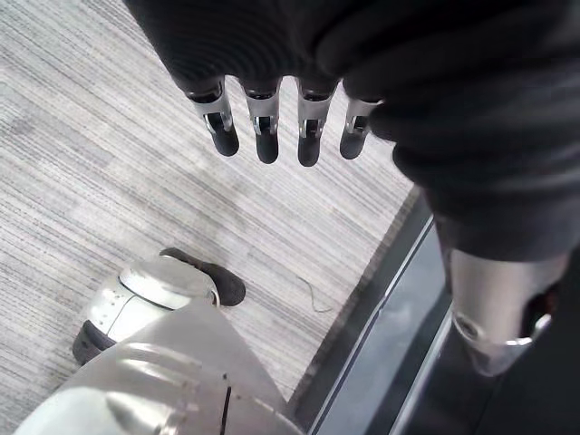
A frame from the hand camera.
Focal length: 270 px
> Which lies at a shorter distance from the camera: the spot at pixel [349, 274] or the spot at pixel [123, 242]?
The spot at pixel [123, 242]
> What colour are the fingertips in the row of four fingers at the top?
The fingertips are black.
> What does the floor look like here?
The floor is light grey with a pattern of thin streaks or stripes.
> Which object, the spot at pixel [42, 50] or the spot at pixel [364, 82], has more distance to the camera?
The spot at pixel [42, 50]
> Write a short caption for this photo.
A robot's hand with black and metal fingers reaches down, with part of the robot's body seen below.
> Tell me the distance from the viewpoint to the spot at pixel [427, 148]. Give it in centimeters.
6.0 centimeters
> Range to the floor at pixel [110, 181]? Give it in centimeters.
51.6 centimeters
